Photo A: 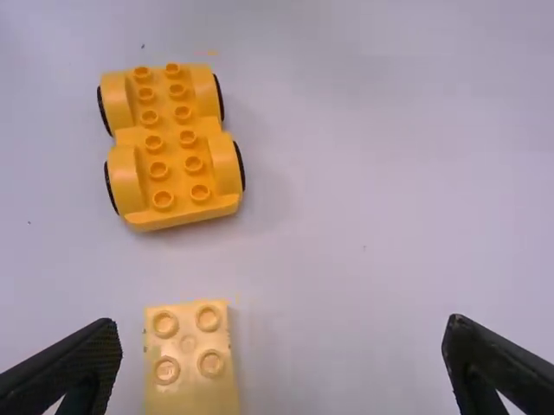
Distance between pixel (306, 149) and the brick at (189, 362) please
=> Around 13.1 cm, point to point.
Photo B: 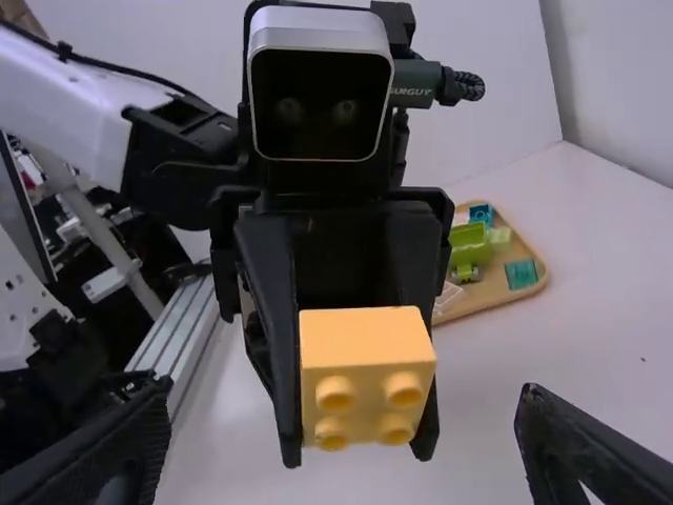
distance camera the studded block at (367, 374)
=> The depth is 9.6 cm.
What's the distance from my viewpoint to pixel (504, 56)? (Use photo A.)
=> 27.1 cm, roughly.
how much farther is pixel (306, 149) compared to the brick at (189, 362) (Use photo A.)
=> Roughly 7.7 cm.
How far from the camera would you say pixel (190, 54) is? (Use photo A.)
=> The camera is 22.5 cm from pixel (190, 54).
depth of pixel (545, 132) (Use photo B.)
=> It's about 77.1 cm away.
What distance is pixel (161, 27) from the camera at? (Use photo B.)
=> Maybe 66.2 cm.
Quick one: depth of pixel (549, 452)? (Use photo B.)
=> 8.0 cm or so.
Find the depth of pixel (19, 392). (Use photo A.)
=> Somewhere near 6.0 cm.
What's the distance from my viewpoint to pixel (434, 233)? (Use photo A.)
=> Looks like 18.7 cm.
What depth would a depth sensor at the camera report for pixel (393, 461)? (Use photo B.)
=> I'd estimate 35.4 cm.
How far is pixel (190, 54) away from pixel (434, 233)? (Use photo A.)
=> Somewhere around 19.0 cm.
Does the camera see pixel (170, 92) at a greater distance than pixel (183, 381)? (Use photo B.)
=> no
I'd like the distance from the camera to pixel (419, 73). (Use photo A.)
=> It's roughly 24.7 cm from the lens.
